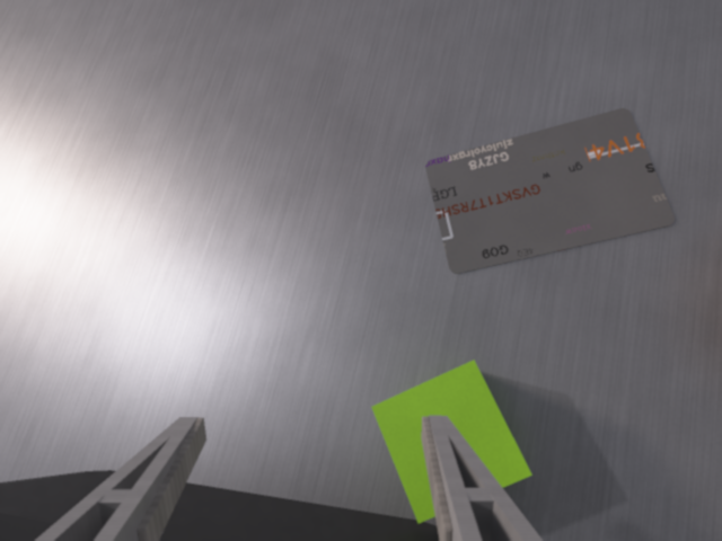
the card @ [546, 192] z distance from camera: 19.6 centimeters
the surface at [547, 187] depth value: 19.7 centimeters
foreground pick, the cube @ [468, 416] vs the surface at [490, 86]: the cube @ [468, 416]
